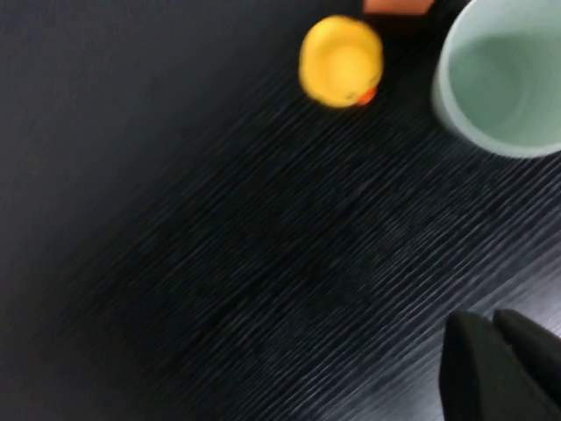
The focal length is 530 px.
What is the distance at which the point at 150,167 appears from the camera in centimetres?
34.0

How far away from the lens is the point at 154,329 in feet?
1.131

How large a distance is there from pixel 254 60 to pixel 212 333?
0.573 ft

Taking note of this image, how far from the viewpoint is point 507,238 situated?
0.321m

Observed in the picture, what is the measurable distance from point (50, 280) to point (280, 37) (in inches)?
8.44

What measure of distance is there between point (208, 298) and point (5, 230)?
0.141m

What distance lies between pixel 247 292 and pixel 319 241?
5.6cm

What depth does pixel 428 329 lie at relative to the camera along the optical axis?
32.8 cm

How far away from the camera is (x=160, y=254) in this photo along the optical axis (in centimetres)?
34.3

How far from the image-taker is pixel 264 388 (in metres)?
0.340

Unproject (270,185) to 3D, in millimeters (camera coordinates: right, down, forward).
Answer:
(-8, -19, 334)

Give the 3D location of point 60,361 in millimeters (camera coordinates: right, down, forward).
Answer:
(-145, 95, 350)

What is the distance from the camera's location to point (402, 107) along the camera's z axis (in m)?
0.324

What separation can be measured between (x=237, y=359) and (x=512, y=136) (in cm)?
21.2

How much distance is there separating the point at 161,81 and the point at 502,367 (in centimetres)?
29.5

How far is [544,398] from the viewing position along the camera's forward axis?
0.081 m

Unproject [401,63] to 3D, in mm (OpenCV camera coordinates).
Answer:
(71, -92, 324)

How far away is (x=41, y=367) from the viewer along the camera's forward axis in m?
0.353
